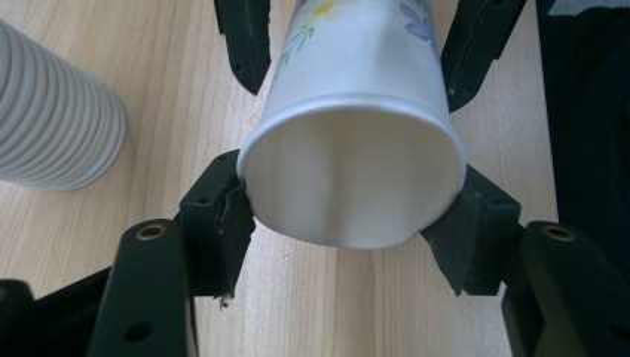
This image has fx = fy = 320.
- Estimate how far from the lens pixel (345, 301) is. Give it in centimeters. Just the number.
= 16.1
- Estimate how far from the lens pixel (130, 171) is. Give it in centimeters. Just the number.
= 19.2
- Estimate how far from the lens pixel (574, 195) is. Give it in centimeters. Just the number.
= 18.7
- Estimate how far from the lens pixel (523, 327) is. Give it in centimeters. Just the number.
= 6.6
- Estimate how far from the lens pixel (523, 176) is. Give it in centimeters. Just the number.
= 16.4
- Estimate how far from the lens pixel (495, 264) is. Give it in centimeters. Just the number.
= 7.8
